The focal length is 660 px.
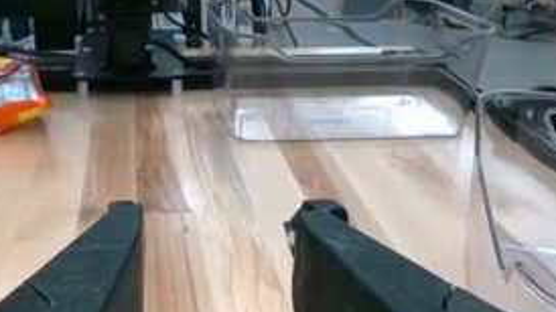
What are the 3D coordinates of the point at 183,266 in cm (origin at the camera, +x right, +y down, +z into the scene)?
(-6.2, 7.1, 42.3)

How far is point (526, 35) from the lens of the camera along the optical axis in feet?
14.958

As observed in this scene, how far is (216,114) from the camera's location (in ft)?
2.238

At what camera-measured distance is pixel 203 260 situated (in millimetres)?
431

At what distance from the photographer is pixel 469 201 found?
0.541 m

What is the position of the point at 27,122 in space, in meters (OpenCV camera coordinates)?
(-0.250, -0.033, 0.621)

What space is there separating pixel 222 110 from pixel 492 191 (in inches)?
10.54

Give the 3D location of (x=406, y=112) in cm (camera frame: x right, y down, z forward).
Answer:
(12.8, -4.6, 71.7)

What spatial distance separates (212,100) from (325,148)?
16.4cm

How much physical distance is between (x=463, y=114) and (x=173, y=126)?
288 millimetres

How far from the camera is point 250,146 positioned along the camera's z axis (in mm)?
609

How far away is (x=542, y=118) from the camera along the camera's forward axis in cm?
68.2

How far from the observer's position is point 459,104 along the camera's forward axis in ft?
2.354

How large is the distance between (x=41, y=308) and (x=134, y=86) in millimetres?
676

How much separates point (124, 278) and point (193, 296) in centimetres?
32.1

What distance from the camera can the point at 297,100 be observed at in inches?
28.84

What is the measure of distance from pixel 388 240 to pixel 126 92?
0.370m

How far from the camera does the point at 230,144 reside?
2.003ft
